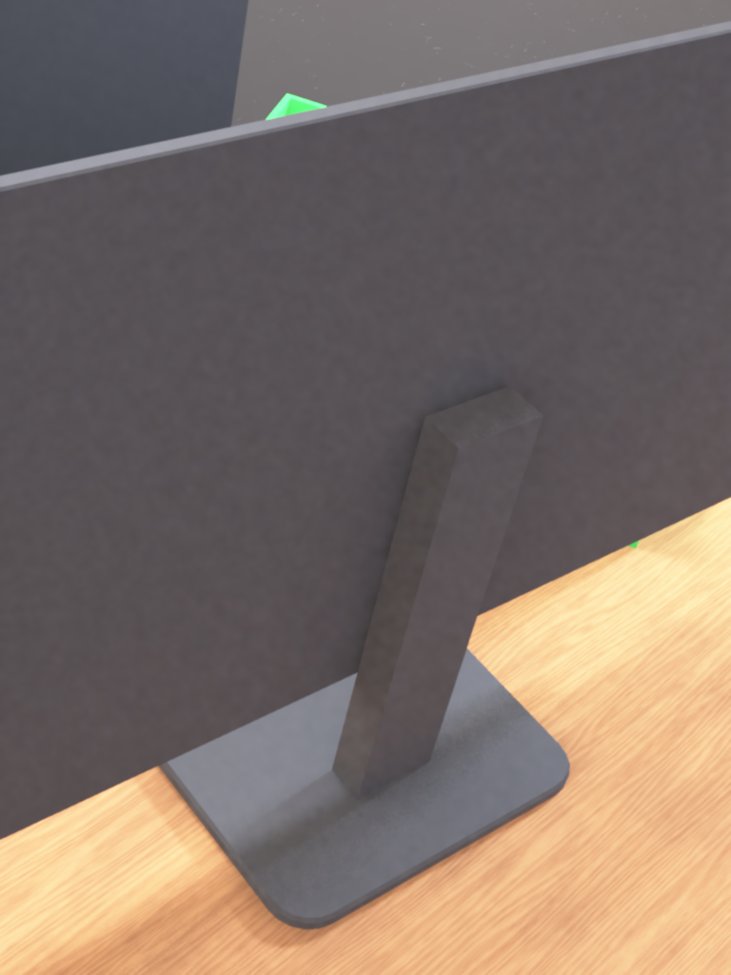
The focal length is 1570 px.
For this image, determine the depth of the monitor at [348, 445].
71.8 cm.

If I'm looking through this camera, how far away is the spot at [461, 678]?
98.9 cm.

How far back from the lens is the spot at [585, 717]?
99.7 cm.

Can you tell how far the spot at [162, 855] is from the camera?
86.5 cm.

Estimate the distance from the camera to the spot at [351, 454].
72.4 cm.

